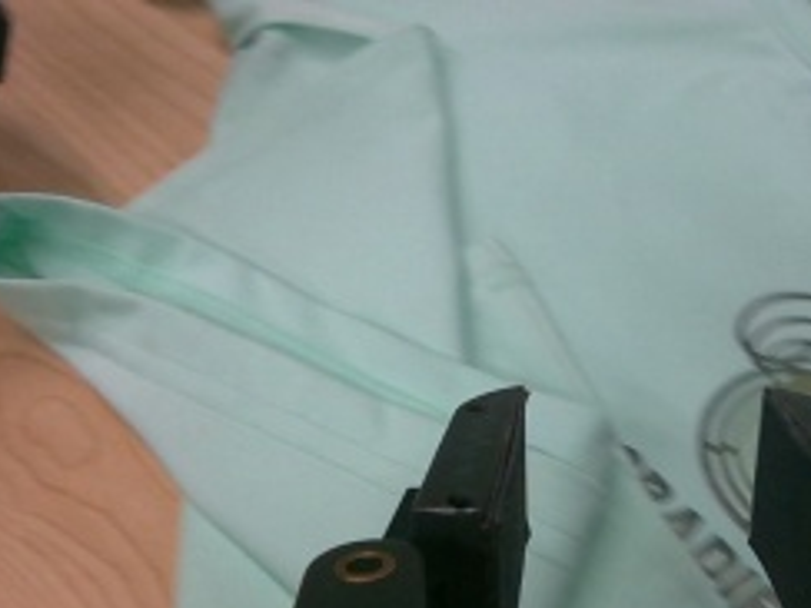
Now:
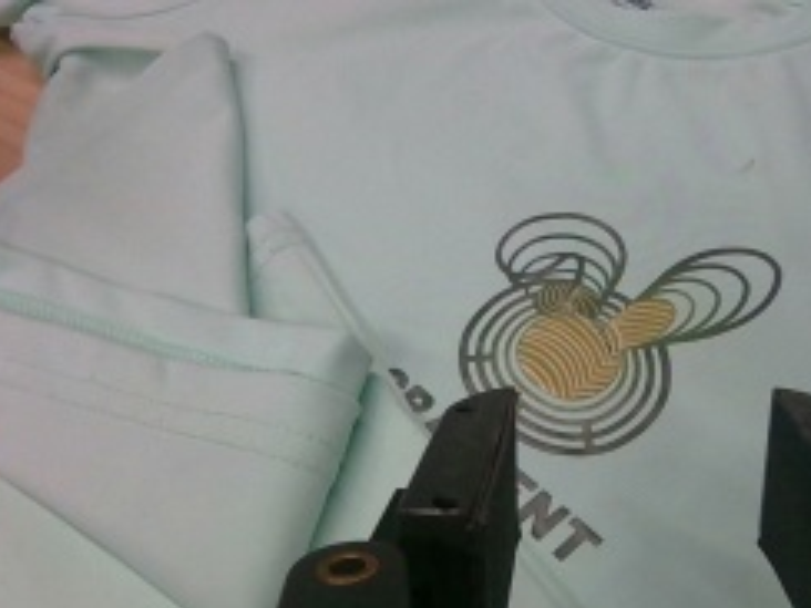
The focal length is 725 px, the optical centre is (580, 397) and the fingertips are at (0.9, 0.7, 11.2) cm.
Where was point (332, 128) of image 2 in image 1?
[553, 154]
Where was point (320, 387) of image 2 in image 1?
[561, 465]
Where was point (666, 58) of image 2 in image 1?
out of view
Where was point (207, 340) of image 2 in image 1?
[425, 386]
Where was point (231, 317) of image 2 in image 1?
[449, 361]
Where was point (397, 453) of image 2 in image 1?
[637, 549]
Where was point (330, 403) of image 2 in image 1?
[578, 490]
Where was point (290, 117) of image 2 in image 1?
[506, 134]
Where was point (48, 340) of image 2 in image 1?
[250, 359]
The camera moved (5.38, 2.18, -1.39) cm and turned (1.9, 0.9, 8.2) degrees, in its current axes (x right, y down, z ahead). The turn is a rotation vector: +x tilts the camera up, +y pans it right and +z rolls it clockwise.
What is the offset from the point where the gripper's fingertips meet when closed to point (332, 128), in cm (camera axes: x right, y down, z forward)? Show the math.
In image 1: (553, 154)
Lens distortion: small
Corrected for the turn = (553, 154) rotated by (-1.9, -0.9, -8.2) degrees = (510, 187)
Disparity in x = 510 - 332 = 178 px
Pixels from centre = 510 - 580 = -70 px
Depth = (focal length * move right - pixels from centre * move ahead) / disparity = (725 * 5.38 - (-70) * (-1.39)) / 178 = (3900.5 - 97.3) / 178 = 3803.2 / 178 = 21.4 cm
Right of the camera = (x - centre x) * depth / focal length = (332 - 580) * 21.4 / 725 = -7.3 cm
Down from the camera = (y - centre y) * depth / focal length = (128 - 397) * 21.4 / 725 = -7.9 cm
From the fingertips = (right, down, depth) - fingertips = (-7.3, -7.9, 21.4) - (0.9, 0.7, 11.2) = (-8.2, -8.6, 10.2) cm
Between the fingers? no
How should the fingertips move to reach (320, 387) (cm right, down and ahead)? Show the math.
In image 1: (561, 465)
Lens distortion: small
Corrected for the turn = (561, 465) rotated by (-1.9, -0.9, -8.2) degrees = (561, 492)
Disparity in x = 561 - 320 = 241 px
Pixels from centre = 561 - 580 = -19 px
Depth = (focal length * move right - pixels from centre * move ahead) / disparity = (725 * 5.38 - (-19) * (-1.39)) / 241 = (3900.5 - 26.41) / 241 = 3874.09 / 241 = 16.1 cm
Right of the camera = (x - centre x) * depth / focal length = (320 - 580) * 16.1 / 725 = -5.8 cm
Down from the camera = (y - centre y) * depth / focal length = (387 - 397) * 16.1 / 725 = -0.2 cm
From the fingertips = (right, down, depth) - fingertips = (-5.8, -0.2, 16.1) - (0.9, 0.7, 11.2) = (-6.7, -0.9, 4.9) cm
Between the fingers? no
